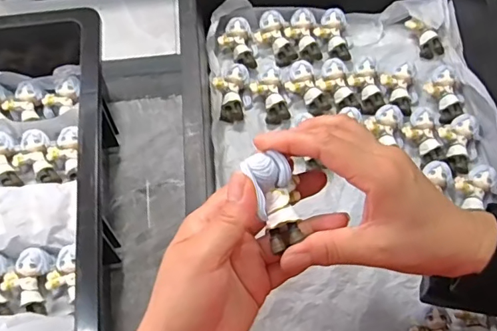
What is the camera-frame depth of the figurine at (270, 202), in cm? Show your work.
Opposite edges: (260, 152), (295, 244)
True size across the line of sight ≈ 6.0 cm
Size in the image = sqrt((295 - 260)^2 + (244 - 152)^2) = 98 px
Focal length ≈ 480 px
Distance = focal length * true size / size in the image = 480 * 6.0 / 98 = 29.4 cm
